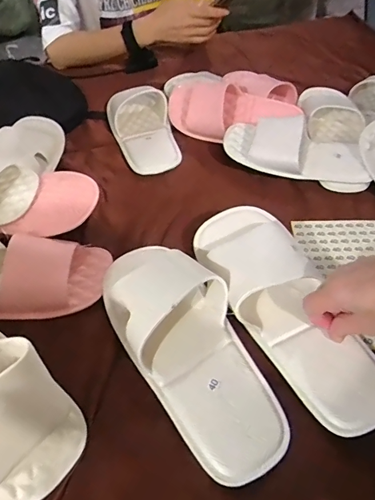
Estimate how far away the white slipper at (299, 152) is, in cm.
63.0
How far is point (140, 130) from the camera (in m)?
0.69
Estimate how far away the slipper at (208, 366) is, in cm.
41.3
